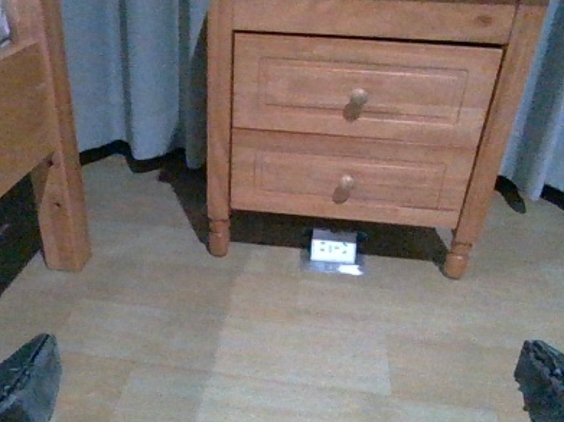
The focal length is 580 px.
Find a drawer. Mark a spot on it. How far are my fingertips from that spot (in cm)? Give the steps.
Where the fingertips would meet: pixel (285, 359), depth ≈ 10.2 cm
Drawer: pixel (345, 87), depth ≈ 85.4 cm
Ahead = object depth - fingertip depth = 85.4 - 10.2 = 75.2 cm
Right of the fingertips ≈ 15.6 cm
Down from the fingertips ≈ -24.7 cm
Distance = √(ahead² + right² + down²) = √(75.2² + 15.6² + (-24.7)²) = 80.7 cm
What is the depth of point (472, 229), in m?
0.924
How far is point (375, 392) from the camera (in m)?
0.767
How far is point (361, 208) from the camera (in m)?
0.952
